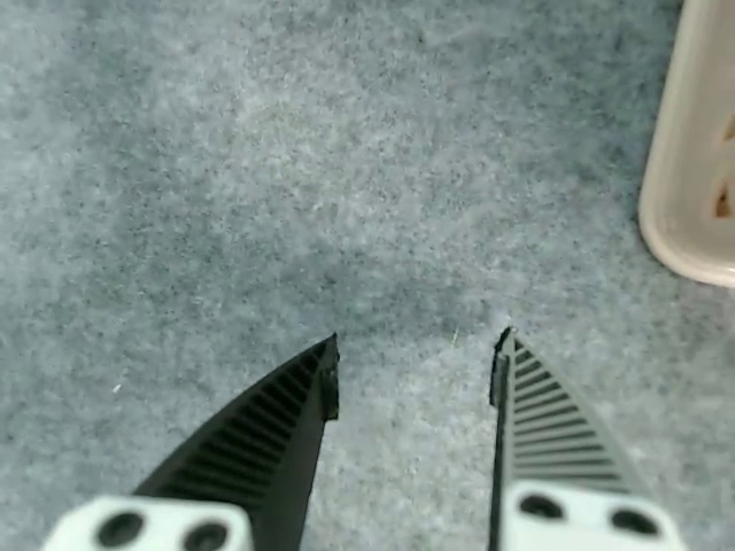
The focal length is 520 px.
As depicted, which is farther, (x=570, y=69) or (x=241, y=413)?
(x=570, y=69)

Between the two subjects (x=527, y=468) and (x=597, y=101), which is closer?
(x=527, y=468)

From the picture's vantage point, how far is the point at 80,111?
0.512 ft

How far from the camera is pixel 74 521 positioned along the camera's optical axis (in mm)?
70

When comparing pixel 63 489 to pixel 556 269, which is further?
pixel 63 489

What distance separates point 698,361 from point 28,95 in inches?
8.00

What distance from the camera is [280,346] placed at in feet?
0.474

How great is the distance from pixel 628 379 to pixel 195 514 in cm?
10.8

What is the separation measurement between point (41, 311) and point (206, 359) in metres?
0.055

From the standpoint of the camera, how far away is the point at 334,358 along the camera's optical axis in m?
0.121

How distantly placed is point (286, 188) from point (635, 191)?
9.2 cm

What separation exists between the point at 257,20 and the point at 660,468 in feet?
0.527

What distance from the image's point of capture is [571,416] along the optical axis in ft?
0.319

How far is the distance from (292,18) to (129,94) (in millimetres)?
53

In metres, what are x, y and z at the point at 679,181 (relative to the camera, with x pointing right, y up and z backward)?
(0.078, 0.023, -0.130)

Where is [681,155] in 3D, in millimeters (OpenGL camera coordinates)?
(79, 30, -130)

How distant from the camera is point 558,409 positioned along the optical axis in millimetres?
99

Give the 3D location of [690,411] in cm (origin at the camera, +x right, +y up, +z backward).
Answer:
(8.1, -3.4, -12.9)

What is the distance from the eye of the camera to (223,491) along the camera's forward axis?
3.17 inches

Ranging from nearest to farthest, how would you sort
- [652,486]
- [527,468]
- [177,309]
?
1. [527,468]
2. [652,486]
3. [177,309]

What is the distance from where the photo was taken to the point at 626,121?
133 millimetres

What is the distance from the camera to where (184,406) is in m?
0.150

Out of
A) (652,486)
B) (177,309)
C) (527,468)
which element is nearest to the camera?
(527,468)
